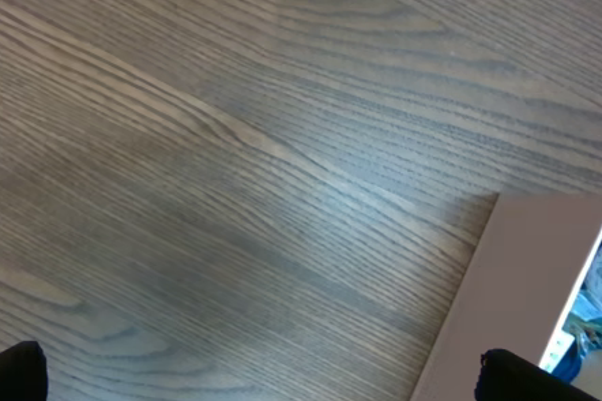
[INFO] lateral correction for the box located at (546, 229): Right
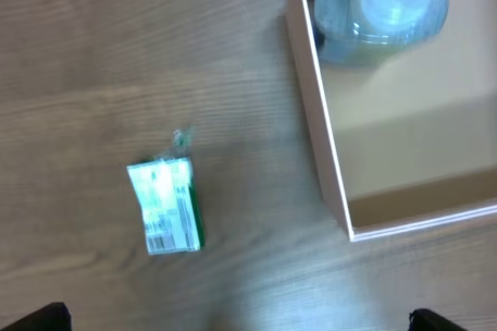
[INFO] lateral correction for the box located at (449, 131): Right
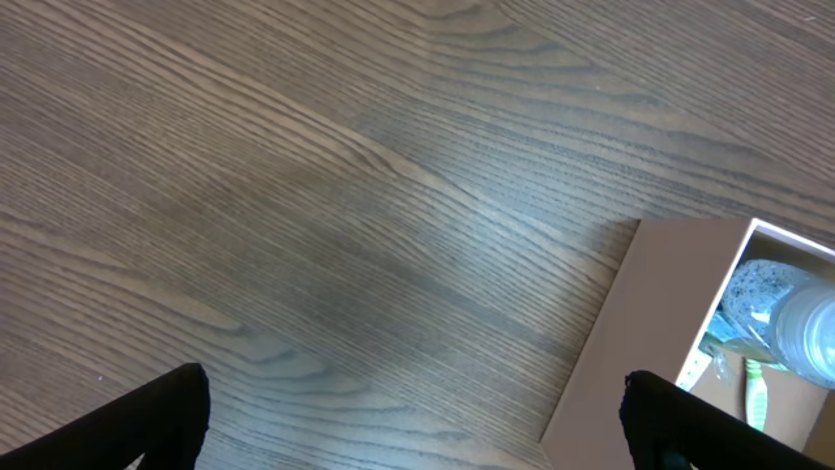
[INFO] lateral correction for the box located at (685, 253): Right
